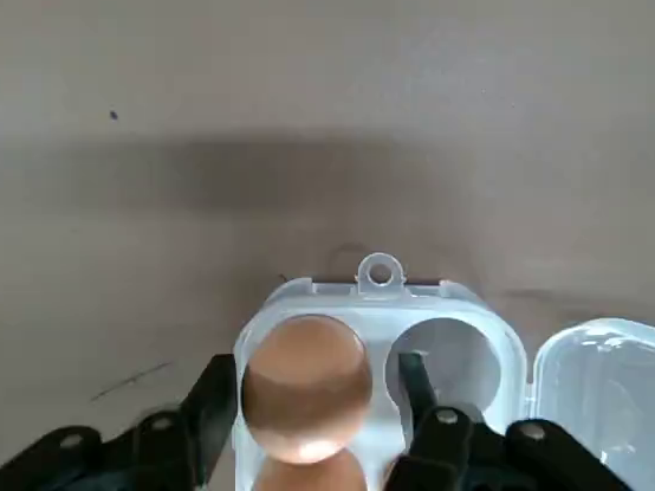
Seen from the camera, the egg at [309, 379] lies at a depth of 14 cm.
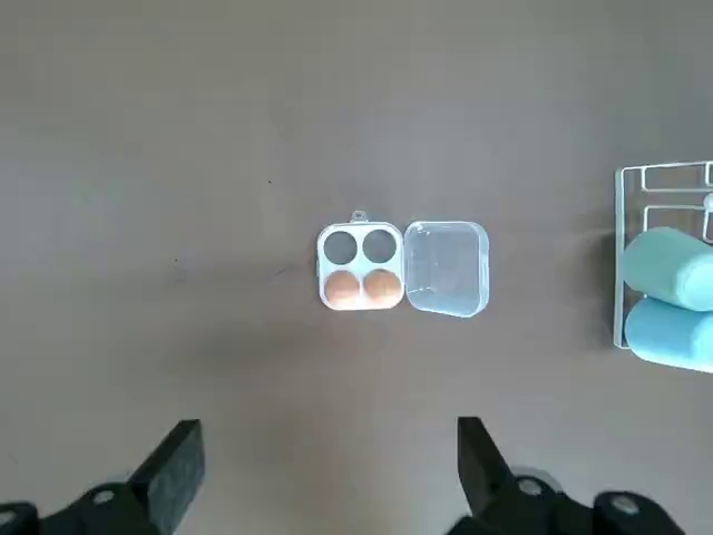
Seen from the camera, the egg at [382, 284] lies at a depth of 51 cm.
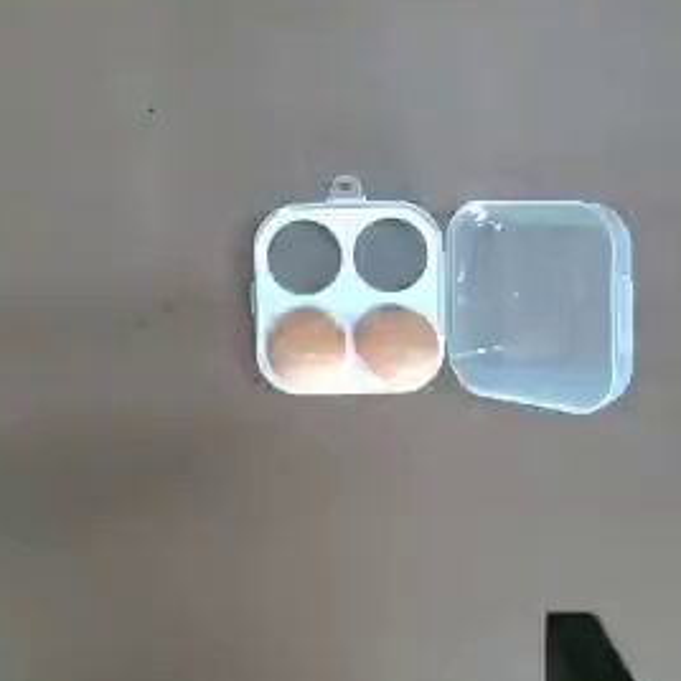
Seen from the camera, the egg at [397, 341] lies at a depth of 52 cm.
